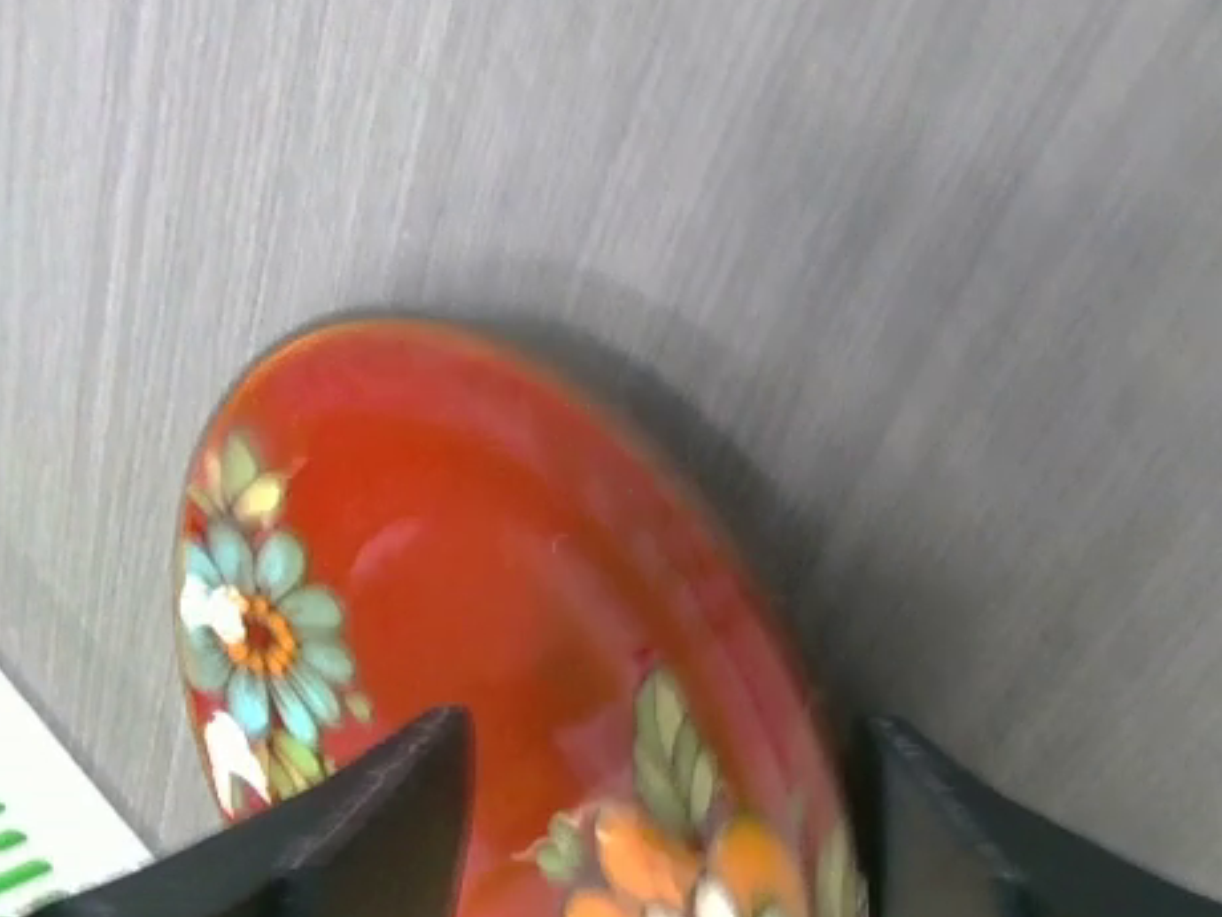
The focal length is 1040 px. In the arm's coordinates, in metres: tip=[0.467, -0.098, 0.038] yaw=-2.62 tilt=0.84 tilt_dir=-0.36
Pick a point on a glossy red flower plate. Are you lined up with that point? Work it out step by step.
Glossy red flower plate: at (423, 524)
Where the gripper would land if it went straight down: (659, 741)
Offset right in the picture: about -0.043 m
Offset up in the picture: about 0.027 m
Picture right, in the arm's axes = (cos(yaw), sin(yaw)) = (cos(-2.62), sin(-2.62)) = (-0.867, -0.498)
Picture up, in the arm's axes = (-sin(yaw), cos(yaw)) = (0.498, -0.867)
Move = offset right * picture right + offset up * picture up = -0.043 * (-0.867, -0.498) + 0.027 * (0.498, -0.867) = (0.051, -0.002) m
Goal = tip + move = (0.467, -0.098) + (0.051, -0.002) = (0.518, -0.100) m
Length of the move = sqrt(0.051^2 + (-0.002)^2) = 0.051 m
Lined up (within 0.02 m)? 0.051 >= 0.02, so no
